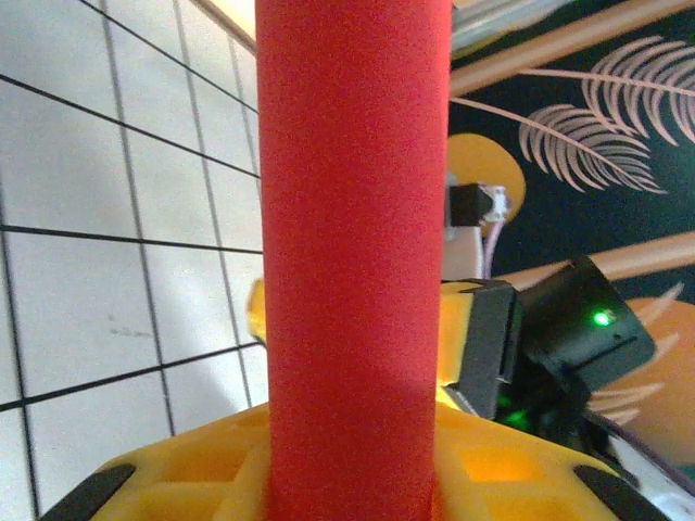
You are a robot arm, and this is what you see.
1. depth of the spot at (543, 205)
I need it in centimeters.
66.3 cm
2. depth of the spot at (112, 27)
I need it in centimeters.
36.7 cm
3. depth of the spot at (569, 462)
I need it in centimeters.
6.4 cm
